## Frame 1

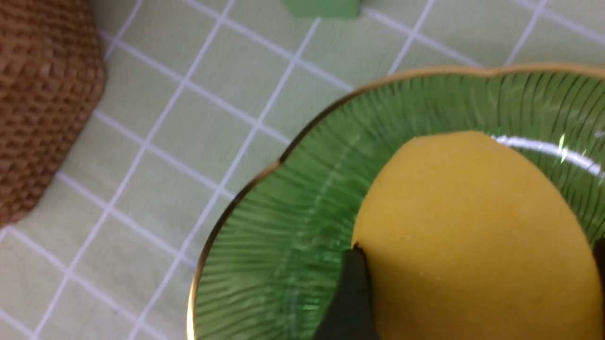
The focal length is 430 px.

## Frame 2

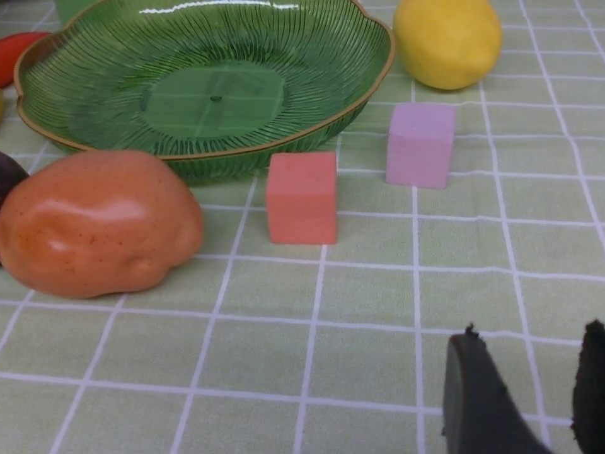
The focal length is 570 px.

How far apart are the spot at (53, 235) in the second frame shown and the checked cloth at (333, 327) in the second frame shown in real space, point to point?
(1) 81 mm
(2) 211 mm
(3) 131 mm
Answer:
3
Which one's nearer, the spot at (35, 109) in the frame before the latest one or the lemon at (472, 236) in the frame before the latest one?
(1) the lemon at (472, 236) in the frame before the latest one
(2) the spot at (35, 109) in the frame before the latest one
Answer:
1
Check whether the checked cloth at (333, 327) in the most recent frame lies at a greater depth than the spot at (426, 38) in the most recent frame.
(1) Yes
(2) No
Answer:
2
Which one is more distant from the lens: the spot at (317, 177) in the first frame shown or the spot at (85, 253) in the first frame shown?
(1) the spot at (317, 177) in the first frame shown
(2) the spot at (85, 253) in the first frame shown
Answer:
2
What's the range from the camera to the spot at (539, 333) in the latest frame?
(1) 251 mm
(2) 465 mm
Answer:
1
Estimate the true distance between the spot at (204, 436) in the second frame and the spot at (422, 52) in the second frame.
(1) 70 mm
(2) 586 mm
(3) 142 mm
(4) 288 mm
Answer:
4
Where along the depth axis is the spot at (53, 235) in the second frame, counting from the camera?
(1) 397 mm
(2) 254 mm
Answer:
2
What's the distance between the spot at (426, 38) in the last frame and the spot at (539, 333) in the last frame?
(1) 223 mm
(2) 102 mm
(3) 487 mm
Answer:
1
